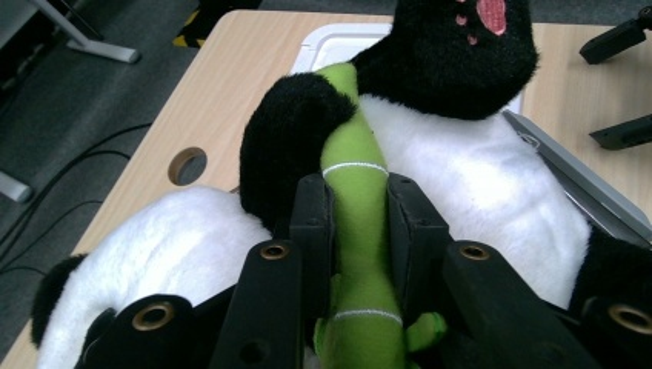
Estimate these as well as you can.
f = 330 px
> How far is the green plush stalk at [359, 208] located from the point at [94, 243]?
384 millimeters
> In this picture, how far from the camera is the green plush stalk at [359, 208]?
90 millimeters
> The point at [37, 120] vs the point at [54, 189]: is the first one farther from the camera?
yep
